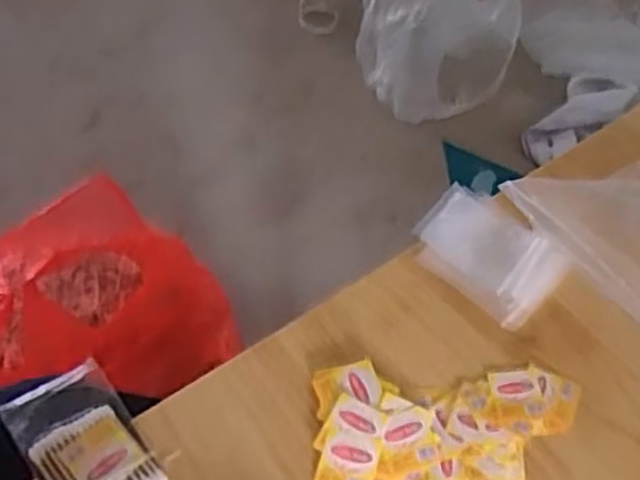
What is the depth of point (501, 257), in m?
0.655
